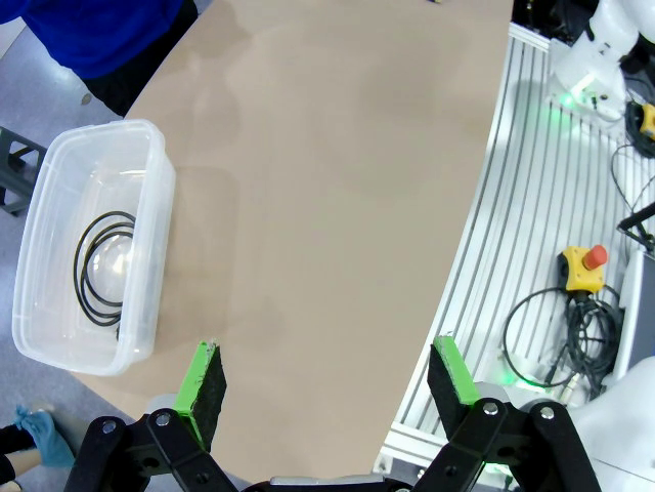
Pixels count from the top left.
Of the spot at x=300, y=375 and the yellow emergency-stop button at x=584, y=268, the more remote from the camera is the yellow emergency-stop button at x=584, y=268.
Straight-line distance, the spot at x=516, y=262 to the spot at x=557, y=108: 41.5 centimeters.
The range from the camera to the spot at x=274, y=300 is 48.9 centimeters.
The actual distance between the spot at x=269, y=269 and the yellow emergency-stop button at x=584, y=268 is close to 55.4 centimeters.
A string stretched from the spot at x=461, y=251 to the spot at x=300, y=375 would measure 36.5 centimeters.
